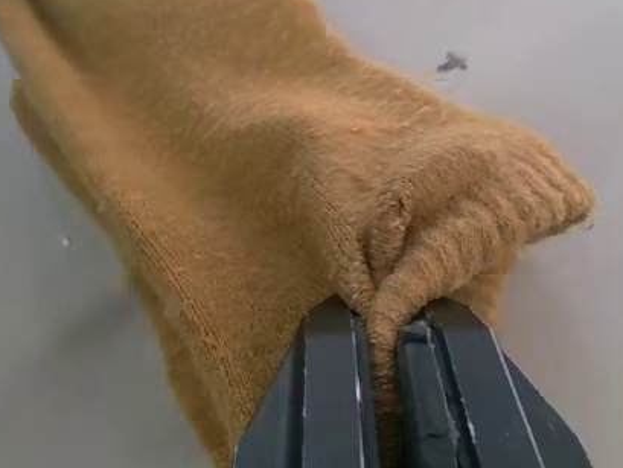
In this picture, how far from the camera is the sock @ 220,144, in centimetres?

12.4 centimetres

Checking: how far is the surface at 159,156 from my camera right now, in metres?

0.130 metres

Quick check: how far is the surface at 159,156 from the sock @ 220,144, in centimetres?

1.5 centimetres

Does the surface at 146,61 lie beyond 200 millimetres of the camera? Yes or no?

no

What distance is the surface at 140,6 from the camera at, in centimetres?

14.6 centimetres

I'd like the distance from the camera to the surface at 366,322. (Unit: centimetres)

8.0 centimetres

